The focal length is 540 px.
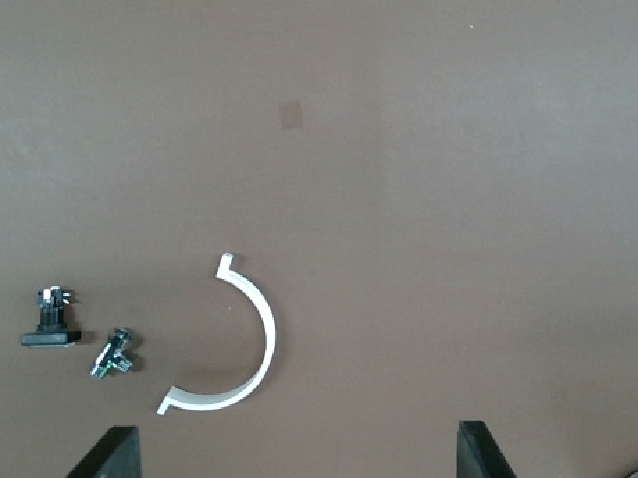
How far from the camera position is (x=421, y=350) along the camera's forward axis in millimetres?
611

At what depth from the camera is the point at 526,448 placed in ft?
2.04

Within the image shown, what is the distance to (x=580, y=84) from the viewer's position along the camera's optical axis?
571mm

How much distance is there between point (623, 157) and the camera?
578mm

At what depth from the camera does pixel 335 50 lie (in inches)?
22.66

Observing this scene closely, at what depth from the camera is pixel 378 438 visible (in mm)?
624

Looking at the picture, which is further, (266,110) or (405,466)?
(405,466)

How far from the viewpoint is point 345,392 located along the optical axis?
620 mm

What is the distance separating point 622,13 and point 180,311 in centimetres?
58.4

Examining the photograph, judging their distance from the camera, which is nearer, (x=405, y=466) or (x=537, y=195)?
(x=537, y=195)

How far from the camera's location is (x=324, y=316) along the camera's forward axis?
0.61 meters

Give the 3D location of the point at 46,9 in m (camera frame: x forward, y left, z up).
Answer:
(0.579, 0.292, 0.247)

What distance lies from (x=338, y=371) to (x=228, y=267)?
0.17 meters

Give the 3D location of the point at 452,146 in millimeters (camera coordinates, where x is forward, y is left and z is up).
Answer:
(583, -146, 101)

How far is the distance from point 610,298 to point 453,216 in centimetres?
20.3

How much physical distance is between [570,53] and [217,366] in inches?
20.53

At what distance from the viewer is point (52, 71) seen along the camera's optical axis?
587 mm

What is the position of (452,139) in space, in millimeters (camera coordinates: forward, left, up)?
(583, -146, 109)

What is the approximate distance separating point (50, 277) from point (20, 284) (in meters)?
0.04

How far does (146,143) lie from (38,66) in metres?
0.14

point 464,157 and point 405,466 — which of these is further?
point 405,466
